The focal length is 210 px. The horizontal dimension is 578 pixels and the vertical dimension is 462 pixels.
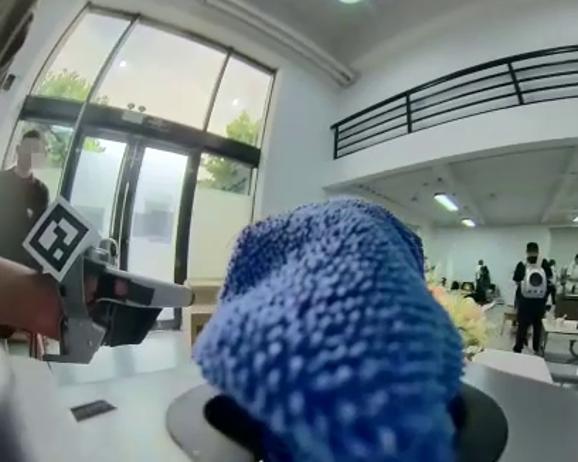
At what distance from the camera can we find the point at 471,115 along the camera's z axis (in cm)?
181.2

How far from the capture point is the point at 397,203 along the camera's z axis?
496.1 cm

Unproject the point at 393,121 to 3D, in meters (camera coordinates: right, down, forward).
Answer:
(1.540, -1.751, 2.877)

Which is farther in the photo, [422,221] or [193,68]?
[422,221]

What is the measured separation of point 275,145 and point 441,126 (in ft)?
7.88

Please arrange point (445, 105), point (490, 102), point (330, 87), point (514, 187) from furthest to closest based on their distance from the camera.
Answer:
point (330, 87) > point (514, 187) > point (445, 105) > point (490, 102)

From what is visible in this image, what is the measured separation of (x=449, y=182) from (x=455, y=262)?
412.4cm

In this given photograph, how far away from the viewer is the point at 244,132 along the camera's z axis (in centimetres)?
336.3

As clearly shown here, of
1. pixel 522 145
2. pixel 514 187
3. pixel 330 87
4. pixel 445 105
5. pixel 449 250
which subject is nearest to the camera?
pixel 522 145

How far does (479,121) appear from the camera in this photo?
1.69 m

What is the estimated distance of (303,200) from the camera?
3.58 m

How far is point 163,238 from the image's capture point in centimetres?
269.4

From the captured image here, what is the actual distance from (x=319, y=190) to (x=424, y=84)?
2.40 metres

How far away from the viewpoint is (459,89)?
198.2 cm

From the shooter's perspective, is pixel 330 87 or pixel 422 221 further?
pixel 422 221

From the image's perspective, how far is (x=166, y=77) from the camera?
2.66 meters

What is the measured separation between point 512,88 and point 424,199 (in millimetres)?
3120

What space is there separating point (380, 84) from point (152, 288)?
13.992 feet

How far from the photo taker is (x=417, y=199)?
4382mm

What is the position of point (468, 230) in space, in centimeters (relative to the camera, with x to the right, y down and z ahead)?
(555.8, -9.1, 523.6)

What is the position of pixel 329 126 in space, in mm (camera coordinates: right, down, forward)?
(721, -2047, 3934)

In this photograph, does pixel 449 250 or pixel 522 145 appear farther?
pixel 449 250

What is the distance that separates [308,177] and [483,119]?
2.71m
